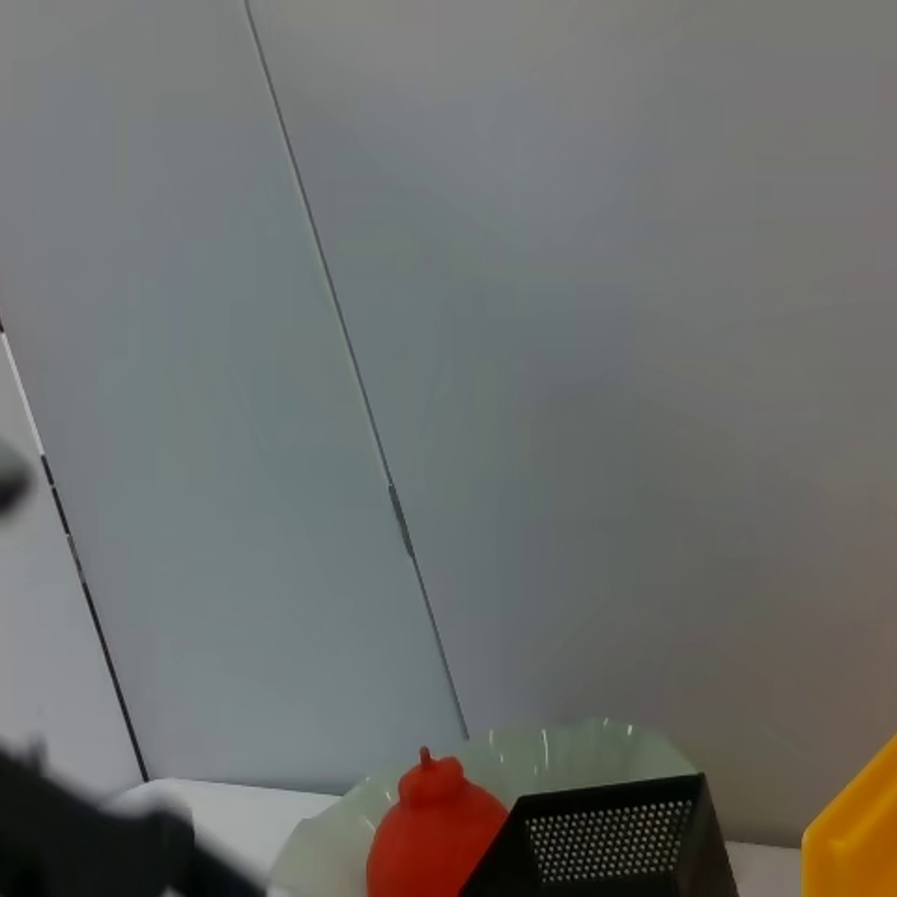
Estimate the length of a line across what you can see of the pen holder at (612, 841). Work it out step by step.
Real size ≈ 7.6 cm
Edge pixels: (498, 835), (720, 835)
Size in the image = 720 - 498 = 222 px
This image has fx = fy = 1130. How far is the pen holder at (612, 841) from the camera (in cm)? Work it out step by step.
Distance from the camera = focal length * real size / size in the image = 1130 * 7.6 / 222 = 38.7 cm
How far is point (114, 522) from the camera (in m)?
0.951
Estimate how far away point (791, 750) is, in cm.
56.5
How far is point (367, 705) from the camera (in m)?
0.786
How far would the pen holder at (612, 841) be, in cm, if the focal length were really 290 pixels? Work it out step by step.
Distance from the camera = focal length * real size / size in the image = 290 * 7.6 / 222 = 9.9 cm
